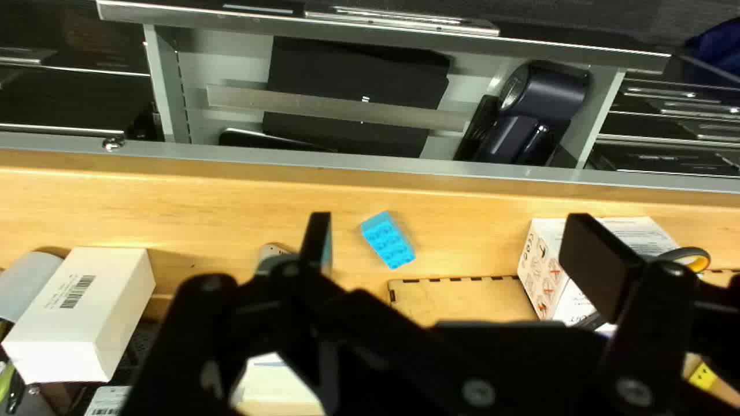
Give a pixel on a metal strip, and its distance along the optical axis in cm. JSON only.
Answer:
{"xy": [335, 108], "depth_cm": 54.3}

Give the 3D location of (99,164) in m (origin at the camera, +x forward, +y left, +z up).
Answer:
(0.450, 0.289, 0.048)

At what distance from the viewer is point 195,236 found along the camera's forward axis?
0.499 m

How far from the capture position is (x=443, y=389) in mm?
68

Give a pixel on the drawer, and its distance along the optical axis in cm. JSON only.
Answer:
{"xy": [260, 26], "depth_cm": 44.4}

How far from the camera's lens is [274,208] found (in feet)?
1.582

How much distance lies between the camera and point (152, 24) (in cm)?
42.6

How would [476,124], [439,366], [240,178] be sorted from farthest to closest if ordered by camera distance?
[476,124] > [240,178] > [439,366]

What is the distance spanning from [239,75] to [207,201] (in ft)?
0.555

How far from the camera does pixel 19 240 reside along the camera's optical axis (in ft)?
1.583

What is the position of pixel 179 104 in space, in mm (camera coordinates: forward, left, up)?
(504, 229, 125)

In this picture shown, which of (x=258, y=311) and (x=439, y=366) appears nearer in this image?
(x=439, y=366)

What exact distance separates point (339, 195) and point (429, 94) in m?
0.188

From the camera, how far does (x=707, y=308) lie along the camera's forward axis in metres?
0.111

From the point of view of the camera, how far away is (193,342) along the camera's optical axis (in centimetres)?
8.6

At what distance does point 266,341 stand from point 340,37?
0.415 metres

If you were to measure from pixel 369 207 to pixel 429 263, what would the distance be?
125 mm

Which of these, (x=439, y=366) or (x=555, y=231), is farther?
(x=555, y=231)

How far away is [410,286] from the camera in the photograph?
1.836 feet
